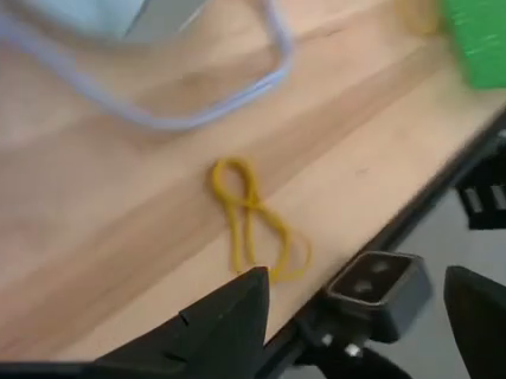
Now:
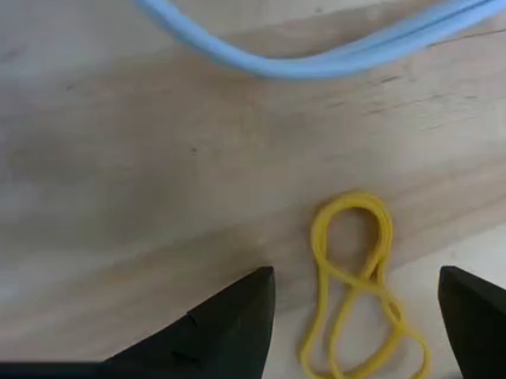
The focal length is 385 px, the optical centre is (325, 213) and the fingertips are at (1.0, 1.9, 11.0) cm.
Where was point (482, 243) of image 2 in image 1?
[310, 173]
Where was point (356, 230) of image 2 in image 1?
[235, 176]
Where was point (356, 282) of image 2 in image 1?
[248, 205]
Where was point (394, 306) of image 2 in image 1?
[275, 216]
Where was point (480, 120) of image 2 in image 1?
[275, 112]
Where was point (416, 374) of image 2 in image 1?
[306, 261]
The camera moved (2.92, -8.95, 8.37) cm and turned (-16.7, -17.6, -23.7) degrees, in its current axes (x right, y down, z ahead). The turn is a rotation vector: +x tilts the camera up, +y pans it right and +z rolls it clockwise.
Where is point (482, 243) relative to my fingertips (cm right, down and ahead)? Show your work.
In image 1: (310, 173)
Lens distortion: small
With the camera's turn undone = (310, 173) rotated by (16.7, 17.6, 23.7) degrees = (477, 74)
Disparity in y = 74 - 243 = -169 px
Pixels from centre = 74 - 213 = -139 px
Depth = (focal length * move down - pixels from centre * move ahead) / disparity = (385 * (-8.95) - (-139) * 8.37) / (-169) = (-3445.75 - (-1163.43)) / (-169) = -2282.32 / (-169) = 13.5 cm
Right of the camera = (x - centre x) * depth / focal length = (482 - 325) * 13.5 / 385 = 5.5 cm
Down from the camera = (y - centre y) * depth / focal length = (243 - 213) * 13.5 / 385 = 1.1 cm
From the fingertips = (right, down, depth) - fingertips = (5.5, 1.1, 13.5) - (1.0, 1.9, 11.0) = (4.5, -0.8, 2.5) cm
Between the fingers? no
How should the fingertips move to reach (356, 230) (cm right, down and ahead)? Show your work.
In image 1: (235, 176)
Lens distortion: small
With the camera's turn undone = (235, 176) rotated by (16.7, 17.6, 23.7) degrees = (398, 49)
Disparity in y = 49 - 230 = -181 px
Pixels from centre = 49 - 213 = -164 px
Depth = (focal length * move down - pixels from centre * move ahead) / disparity = (385 * (-8.95) - (-164) * 8.37) / (-181) = (-3445.75 - (-1372.68)) / (-181) = -2073.07 / (-181) = 11.5 cm
Right of the camera = (x - centre x) * depth / focal length = (356 - 325) * 11.5 / 385 = 0.9 cm
Down from the camera = (y - centre y) * depth / focal length = (230 - 213) * 11.5 / 385 = 0.5 cm
From the fingertips = (right, down, depth) - fingertips = (0.9, 0.5, 11.5) - (1.0, 1.9, 11.0) = (-0.1, -1.4, 0.5) cm
Between the fingers? maybe
